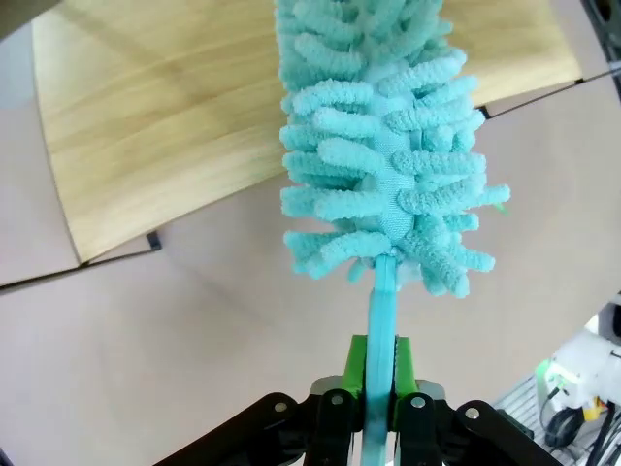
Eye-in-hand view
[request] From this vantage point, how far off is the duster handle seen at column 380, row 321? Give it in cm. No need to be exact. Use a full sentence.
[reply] Seen from the camera, the duster handle seen at column 380, row 321 lies at a depth of 11 centimetres.
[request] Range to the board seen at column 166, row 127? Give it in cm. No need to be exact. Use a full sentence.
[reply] The range from the camera to the board seen at column 166, row 127 is 17 centimetres.
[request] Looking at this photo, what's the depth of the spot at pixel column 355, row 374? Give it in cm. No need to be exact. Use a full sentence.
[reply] From the viewpoint of this photo, the spot at pixel column 355, row 374 is 11 centimetres away.
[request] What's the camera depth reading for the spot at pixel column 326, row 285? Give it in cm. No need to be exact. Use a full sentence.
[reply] The camera depth at the spot at pixel column 326, row 285 is 38 centimetres.
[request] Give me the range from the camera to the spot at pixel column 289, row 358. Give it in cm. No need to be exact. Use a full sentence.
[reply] From where the picture was taken, the spot at pixel column 289, row 358 is about 38 centimetres away.
